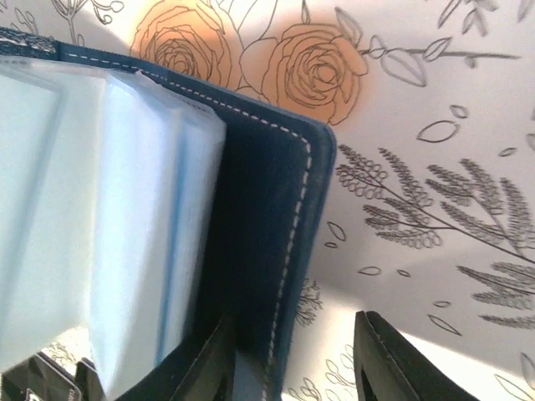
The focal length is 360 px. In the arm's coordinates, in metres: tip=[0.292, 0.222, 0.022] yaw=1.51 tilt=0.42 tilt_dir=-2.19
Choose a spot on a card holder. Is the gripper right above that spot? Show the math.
Card holder: at (278, 149)
Going straight down, the gripper lands at: (316, 305)
Offset right in the image ~ -0.005 m
Offset up in the image ~ 0.048 m
Image right, in the arm's axes = (cos(yaw), sin(yaw)) = (cos(1.51), sin(1.51)) = (0.061, 0.998)
Image up, in the arm's axes = (-sin(yaw), cos(yaw)) = (-0.998, 0.061)
Move = offset right * image right + offset up * image up = -0.005 * (0.061, 0.998) + 0.048 * (-0.998, 0.061) = (-0.048, -0.002) m
New position = tip + move = (0.292, 0.222) + (-0.048, -0.002) = (0.244, 0.220) m
Length of the move = sqrt((-0.048)**2 + (-0.002)**2) = 0.048 m
Lined up (within 0.02 m)? 0.048 >= 0.02, so no
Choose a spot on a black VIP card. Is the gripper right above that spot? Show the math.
Black VIP card: at (38, 380)
Going straight down, the gripper lands at: (316, 305)
Offset right in the image ~ -0.149 m
Offset up in the image ~ -0.071 m
Image right, in the arm's axes = (cos(yaw), sin(yaw)) = (cos(1.51), sin(1.51)) = (0.061, 0.998)
Image up, in the arm's axes = (-sin(yaw), cos(yaw)) = (-0.998, 0.061)
Move = offset right * image right + offset up * image up = -0.149 * (0.061, 0.998) + (-0.071) * (-0.998, 0.061) = (0.062, -0.153) m
New position = tip + move = (0.292, 0.222) + (0.062, -0.153) = (0.354, 0.069) m
Length of the move = sqrt(0.062**2 + (-0.153)**2) = 0.165 m
Lined up (within 0.02 m)? 0.165 >= 0.02, so no
